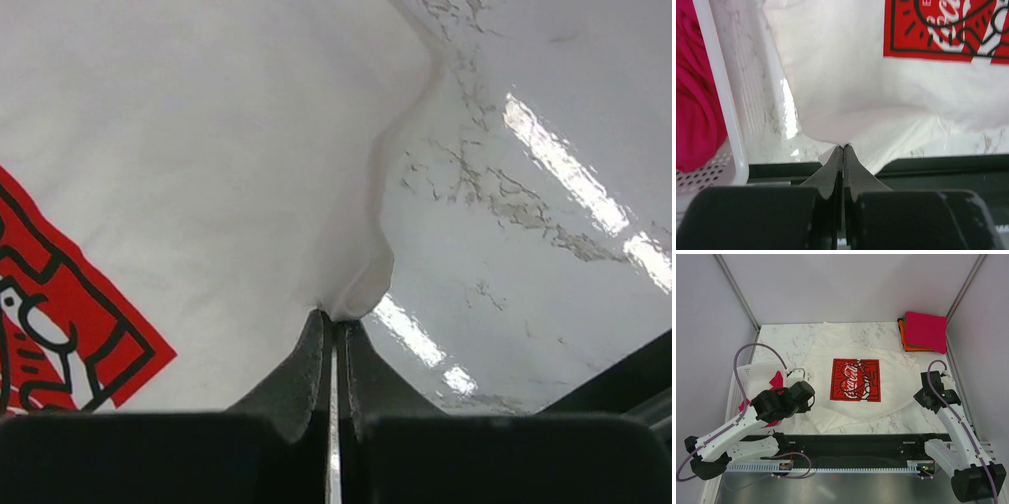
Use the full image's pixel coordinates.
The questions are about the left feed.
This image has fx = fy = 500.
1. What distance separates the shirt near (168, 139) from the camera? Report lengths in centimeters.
25.9
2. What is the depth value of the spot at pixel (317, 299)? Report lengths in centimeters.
26.7
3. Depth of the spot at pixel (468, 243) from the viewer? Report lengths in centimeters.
23.8
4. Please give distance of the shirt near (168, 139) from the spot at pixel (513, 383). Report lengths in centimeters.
22.0
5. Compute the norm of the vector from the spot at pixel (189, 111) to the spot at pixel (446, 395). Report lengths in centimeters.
20.1
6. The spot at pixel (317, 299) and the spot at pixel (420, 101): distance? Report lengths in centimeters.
11.4
